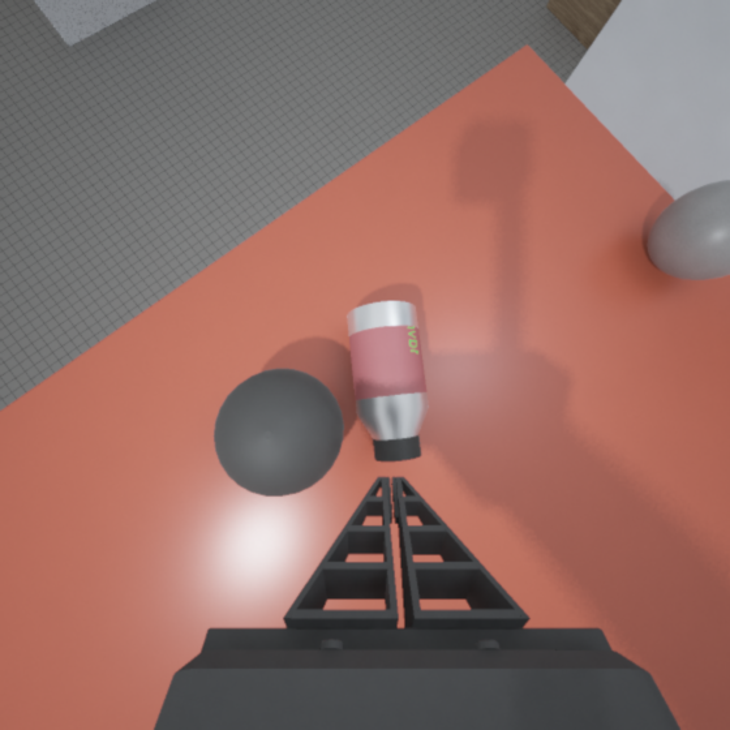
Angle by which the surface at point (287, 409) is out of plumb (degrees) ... 67
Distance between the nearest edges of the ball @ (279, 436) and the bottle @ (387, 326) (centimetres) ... 1.1
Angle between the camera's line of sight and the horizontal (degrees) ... 81
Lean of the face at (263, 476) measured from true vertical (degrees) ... 55
